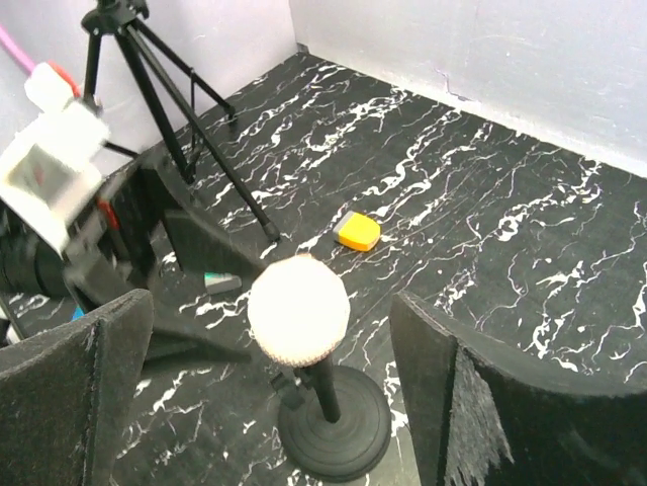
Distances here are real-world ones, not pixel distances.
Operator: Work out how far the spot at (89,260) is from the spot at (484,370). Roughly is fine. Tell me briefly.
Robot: 0.20m or so.
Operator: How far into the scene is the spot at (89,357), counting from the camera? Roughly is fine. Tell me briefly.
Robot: About 0.10m.
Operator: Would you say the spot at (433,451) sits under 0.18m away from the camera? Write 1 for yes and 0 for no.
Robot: 1
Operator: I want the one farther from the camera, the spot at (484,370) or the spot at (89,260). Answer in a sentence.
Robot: The spot at (89,260) is further.
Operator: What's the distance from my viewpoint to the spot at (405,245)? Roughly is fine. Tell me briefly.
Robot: Approximately 0.57m.
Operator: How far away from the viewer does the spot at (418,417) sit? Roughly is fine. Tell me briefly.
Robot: Close to 0.12m.
